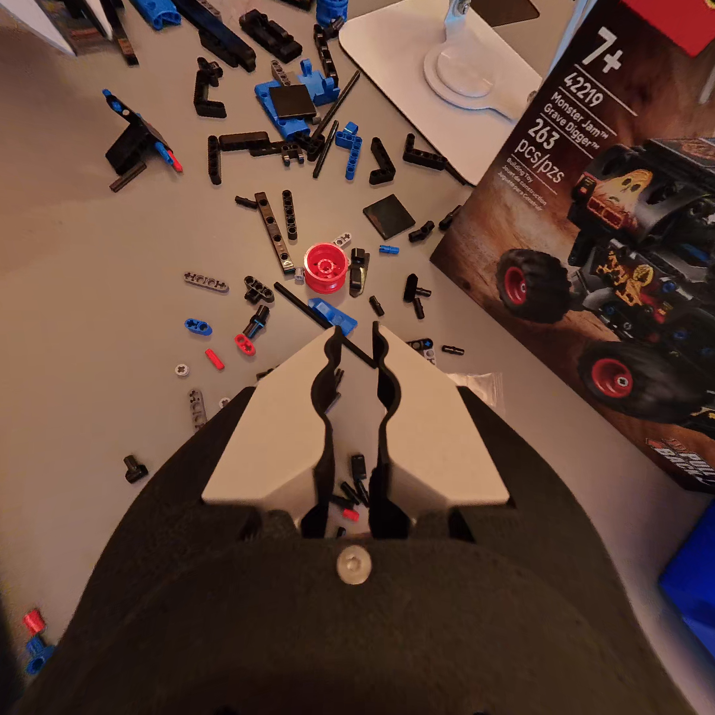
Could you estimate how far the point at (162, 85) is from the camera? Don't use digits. Twenty-five centimetres
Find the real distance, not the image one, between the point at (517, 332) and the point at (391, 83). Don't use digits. Twenty-six centimetres
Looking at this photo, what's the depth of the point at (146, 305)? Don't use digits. Twenty centimetres
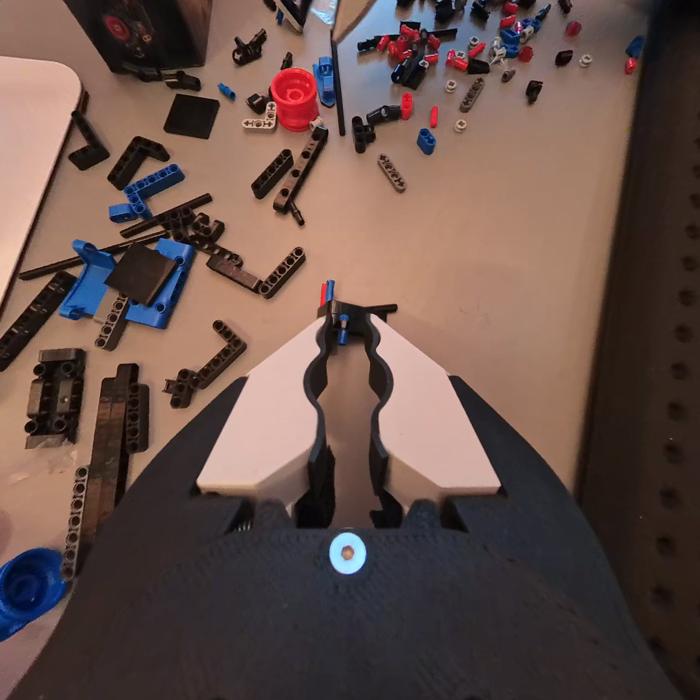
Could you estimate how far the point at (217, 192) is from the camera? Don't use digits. Twenty centimetres
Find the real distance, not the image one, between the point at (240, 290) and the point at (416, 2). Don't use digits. Twenty-eight centimetres
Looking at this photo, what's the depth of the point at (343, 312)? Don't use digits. Seventeen centimetres
